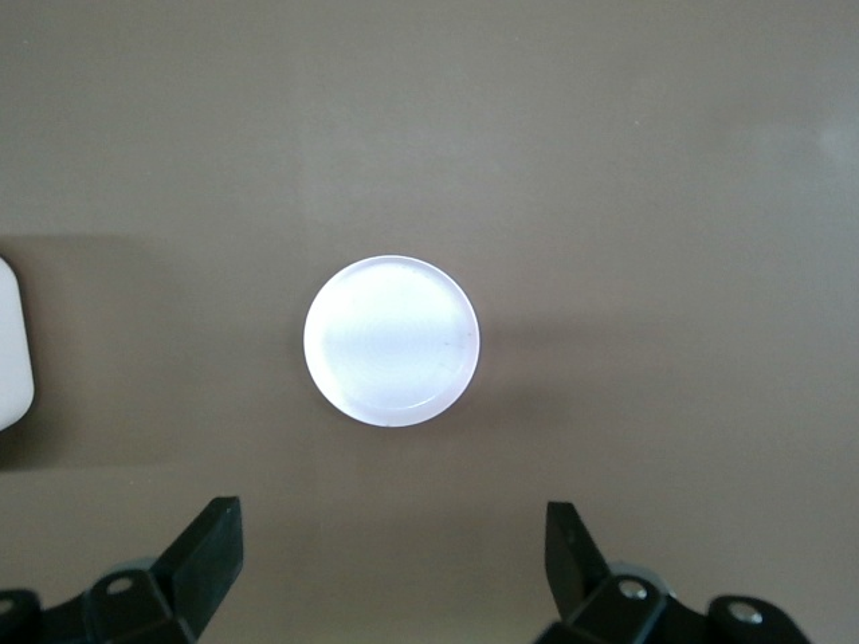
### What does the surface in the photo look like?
It is a plain, smooth, greyish-brown surface with a slight sheen.

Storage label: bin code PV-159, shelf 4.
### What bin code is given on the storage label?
The bin code is PV-159.

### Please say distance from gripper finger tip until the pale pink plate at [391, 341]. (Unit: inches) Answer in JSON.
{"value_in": 15.9}

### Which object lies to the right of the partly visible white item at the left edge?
The round white disc-like object

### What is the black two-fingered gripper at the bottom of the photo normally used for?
It is used for grasping and holding objects.

